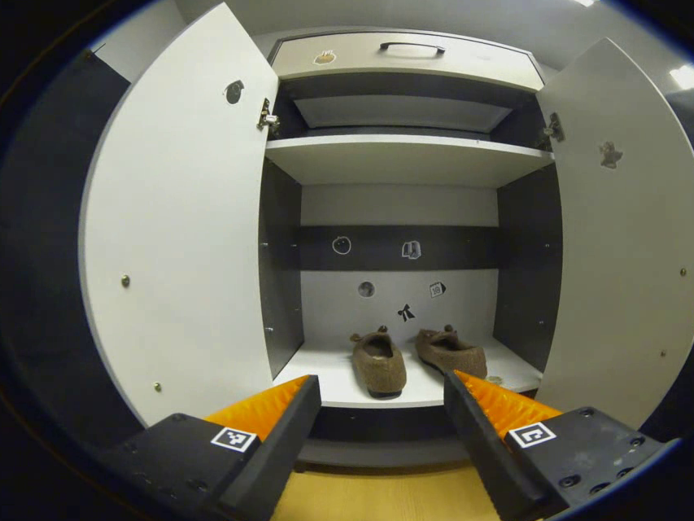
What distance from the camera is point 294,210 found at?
580mm

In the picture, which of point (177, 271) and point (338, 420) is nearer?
point (177, 271)

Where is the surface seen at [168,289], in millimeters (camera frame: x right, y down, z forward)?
(-150, 27, 178)

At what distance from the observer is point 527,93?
0.992 feet

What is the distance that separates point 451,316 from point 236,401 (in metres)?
0.539

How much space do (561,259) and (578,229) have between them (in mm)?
71

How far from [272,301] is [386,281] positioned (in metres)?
0.287

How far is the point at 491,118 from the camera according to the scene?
17.83 inches

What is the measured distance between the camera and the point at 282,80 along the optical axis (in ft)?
1.180

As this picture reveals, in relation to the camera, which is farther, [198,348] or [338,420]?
[338,420]

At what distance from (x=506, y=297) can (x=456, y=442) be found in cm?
39.8

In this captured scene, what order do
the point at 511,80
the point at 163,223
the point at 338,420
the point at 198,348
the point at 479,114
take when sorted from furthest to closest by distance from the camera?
the point at 338,420, the point at 479,114, the point at 511,80, the point at 198,348, the point at 163,223

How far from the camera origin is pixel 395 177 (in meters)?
0.533

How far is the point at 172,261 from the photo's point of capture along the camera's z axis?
0.184 meters

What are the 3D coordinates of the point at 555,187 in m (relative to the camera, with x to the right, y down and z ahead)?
(0.341, -0.138, 0.313)

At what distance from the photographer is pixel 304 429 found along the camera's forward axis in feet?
0.359

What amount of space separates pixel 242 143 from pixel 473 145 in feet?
1.095

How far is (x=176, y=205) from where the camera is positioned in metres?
0.186

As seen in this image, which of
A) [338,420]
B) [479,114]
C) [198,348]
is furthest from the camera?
[338,420]

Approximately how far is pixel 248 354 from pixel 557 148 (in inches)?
23.04

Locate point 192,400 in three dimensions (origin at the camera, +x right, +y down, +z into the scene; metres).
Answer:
(-0.150, 0.146, 0.178)

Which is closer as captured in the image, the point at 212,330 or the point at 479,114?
the point at 212,330

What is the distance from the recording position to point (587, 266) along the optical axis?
0.241 m
